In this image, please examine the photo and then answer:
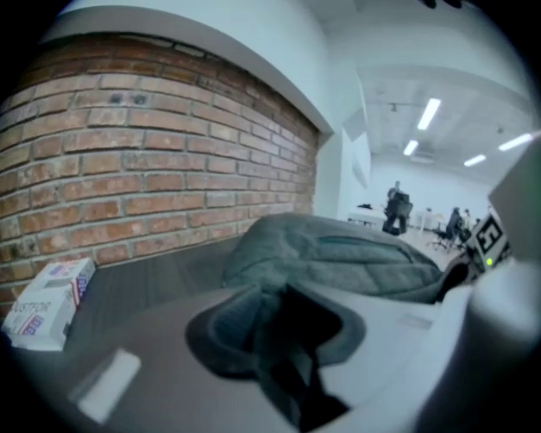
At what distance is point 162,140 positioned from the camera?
0.26 metres

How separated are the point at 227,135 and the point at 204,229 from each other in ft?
1.10

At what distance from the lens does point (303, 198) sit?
854 mm

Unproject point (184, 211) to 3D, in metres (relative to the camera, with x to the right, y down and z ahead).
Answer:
(-0.259, -0.015, 0.350)

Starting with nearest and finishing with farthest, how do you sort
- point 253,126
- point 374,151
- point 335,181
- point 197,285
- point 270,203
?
point 197,285 → point 253,126 → point 270,203 → point 335,181 → point 374,151

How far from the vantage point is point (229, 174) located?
0.44 m

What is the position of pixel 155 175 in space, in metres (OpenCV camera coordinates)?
(-0.307, -0.111, 0.273)

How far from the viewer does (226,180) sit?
43.8cm

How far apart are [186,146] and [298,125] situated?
656mm

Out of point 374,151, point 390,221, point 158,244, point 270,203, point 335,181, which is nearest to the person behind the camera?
point 158,244

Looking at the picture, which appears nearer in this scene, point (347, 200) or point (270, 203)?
point (270, 203)

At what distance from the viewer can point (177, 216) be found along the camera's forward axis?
33.7cm

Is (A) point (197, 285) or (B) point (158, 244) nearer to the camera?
(A) point (197, 285)

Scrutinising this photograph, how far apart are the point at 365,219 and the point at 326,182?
0.83m

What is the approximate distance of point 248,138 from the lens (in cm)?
46.8

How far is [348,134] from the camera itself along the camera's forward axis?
2.906 ft

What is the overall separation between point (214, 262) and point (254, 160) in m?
0.41

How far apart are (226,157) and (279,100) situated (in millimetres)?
448

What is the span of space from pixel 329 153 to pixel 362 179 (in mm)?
2564

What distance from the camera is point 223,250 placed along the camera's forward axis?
0.40 metres

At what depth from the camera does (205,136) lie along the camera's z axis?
0.35m

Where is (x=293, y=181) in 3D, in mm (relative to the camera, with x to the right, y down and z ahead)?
(136, -205, 738)
